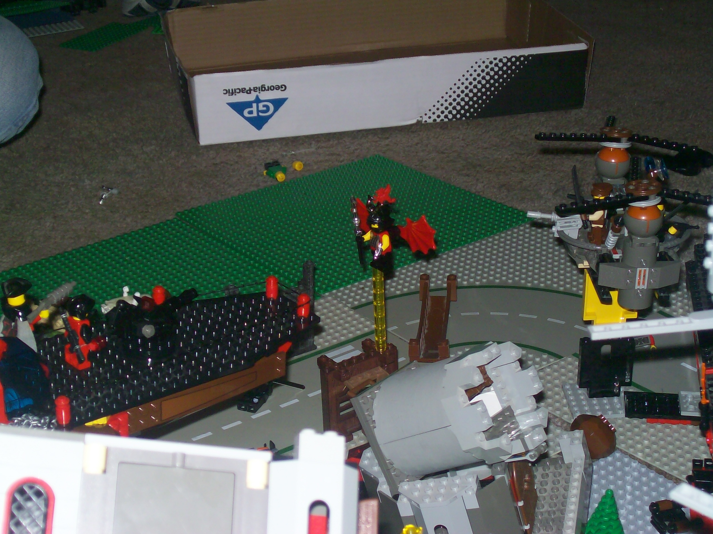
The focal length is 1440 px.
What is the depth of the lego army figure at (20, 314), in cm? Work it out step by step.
Opposite edges: (22, 278), (28, 345)
Physical size ≈ 4.0 cm
Apparent size = √((28 − 22)² + (345 − 278)²) = 67 px
Depth = focal length × physical size / apparent size = 1440 × 4.0 / 67 = 86.0 cm
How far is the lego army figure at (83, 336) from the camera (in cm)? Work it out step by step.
Opposite edges: (82, 293), (85, 368)
Physical size ≈ 4.4 cm
Apparent size = √((85 − 82)² + (368 − 293)²) = 75 px
Depth = focal length × physical size / apparent size = 1440 × 4.4 / 75 = 84.5 cm
